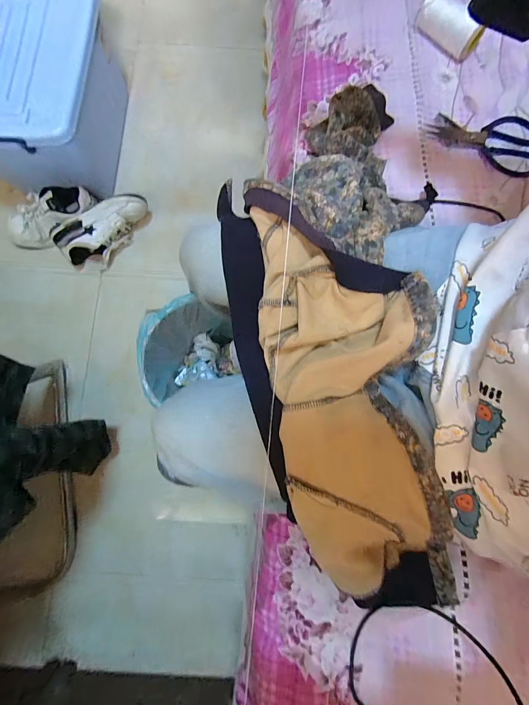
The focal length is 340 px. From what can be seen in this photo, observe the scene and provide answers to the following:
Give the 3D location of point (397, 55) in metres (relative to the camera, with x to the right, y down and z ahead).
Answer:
(0.234, -0.521, 0.557)

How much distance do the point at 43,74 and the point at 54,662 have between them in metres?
1.472

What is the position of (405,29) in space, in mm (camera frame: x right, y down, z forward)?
(252, -577, 565)

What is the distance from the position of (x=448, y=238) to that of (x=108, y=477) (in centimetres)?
98.1

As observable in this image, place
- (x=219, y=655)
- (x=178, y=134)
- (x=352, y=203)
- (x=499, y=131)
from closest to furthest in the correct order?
(x=352, y=203), (x=499, y=131), (x=219, y=655), (x=178, y=134)

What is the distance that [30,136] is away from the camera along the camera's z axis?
0.711m

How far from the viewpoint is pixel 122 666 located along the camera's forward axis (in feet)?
2.675

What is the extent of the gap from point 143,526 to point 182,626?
24.2 centimetres

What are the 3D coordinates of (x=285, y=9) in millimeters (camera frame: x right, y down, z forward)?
(49, -795, 738)

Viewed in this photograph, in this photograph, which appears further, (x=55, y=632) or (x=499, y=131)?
(x=55, y=632)

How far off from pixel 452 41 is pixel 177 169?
79.7 centimetres

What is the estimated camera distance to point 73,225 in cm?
89.7

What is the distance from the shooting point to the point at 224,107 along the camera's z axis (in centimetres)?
104.9

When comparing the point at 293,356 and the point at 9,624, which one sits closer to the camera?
the point at 293,356

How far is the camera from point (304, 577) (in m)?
0.454

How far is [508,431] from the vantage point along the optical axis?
307mm

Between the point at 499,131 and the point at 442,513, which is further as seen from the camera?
the point at 499,131

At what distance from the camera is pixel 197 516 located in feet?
3.127

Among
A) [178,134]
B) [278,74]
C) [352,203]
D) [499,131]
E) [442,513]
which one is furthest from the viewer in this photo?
[178,134]

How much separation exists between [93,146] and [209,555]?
3.791 feet

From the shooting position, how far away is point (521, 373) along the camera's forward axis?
0.278 meters

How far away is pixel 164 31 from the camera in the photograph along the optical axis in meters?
1.170

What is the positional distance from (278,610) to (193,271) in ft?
1.509
